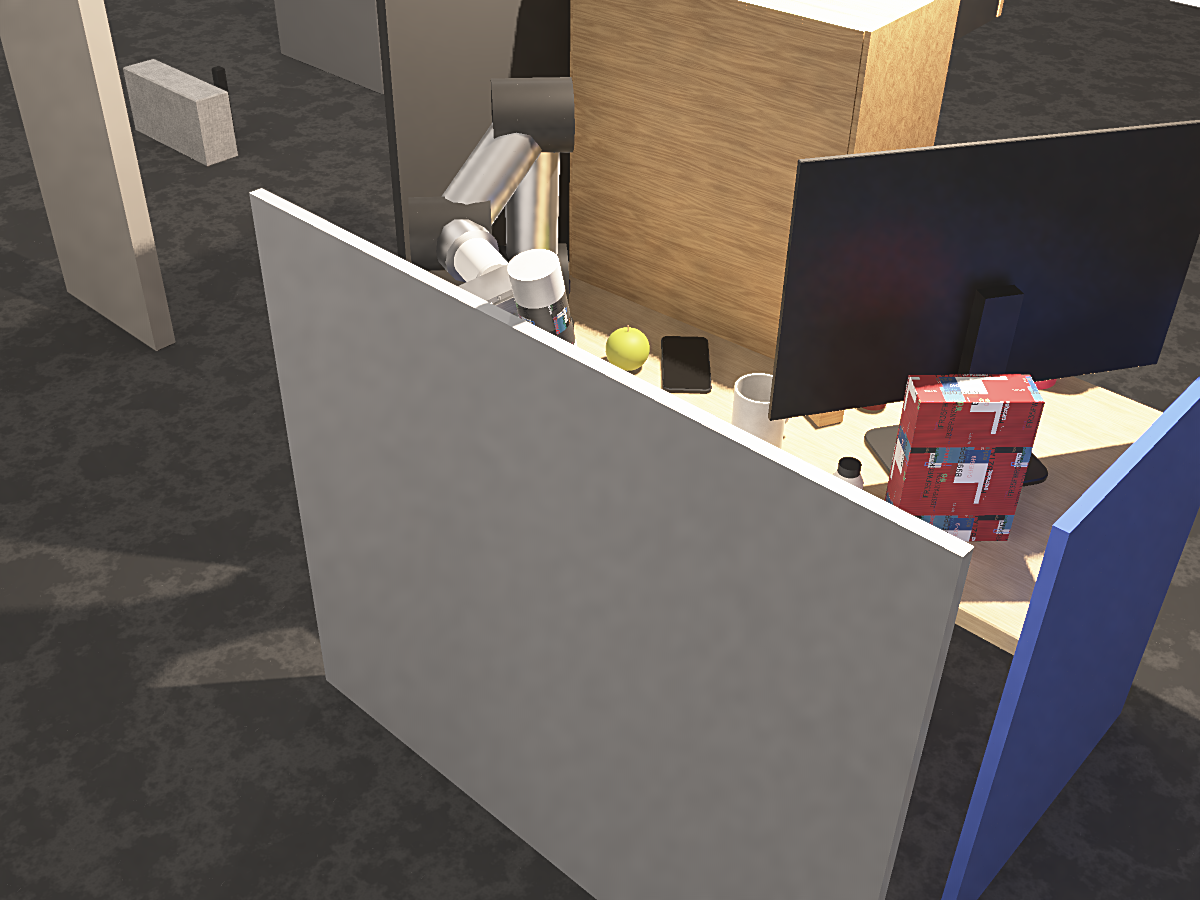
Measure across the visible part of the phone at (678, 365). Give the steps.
Real span ~ 7.3 cm
Endpoints: (662, 365), (709, 365)
Span in the image = 709 - 662 = 47 px
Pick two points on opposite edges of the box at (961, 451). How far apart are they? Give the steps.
Real span ~ 16.5 cm
Endpoints: (896, 438), (1027, 464)
Span in the image = sqrt((1027 - 896)**2 + (464 - 438)**2) = 134 px
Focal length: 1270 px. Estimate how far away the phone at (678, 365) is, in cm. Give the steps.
Depth = focal length * real span / span in the image = 1270 * 7.3 / 47 = 197.3 cm
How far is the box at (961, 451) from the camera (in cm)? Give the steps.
Depth = focal length * real span / span in the image = 1270 * 16.5 / 134 = 156.4 cm
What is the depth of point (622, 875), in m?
1.824
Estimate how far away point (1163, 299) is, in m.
1.736
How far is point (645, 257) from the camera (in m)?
2.091
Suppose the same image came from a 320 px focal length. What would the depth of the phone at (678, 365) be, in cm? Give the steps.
Depth = focal length * real span / span in the image = 320 * 7.3 / 47 = 49.7 cm
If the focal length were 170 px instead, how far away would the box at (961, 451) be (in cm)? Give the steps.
Depth = focal length * real span / span in the image = 170 * 16.5 / 134 = 20.9 cm
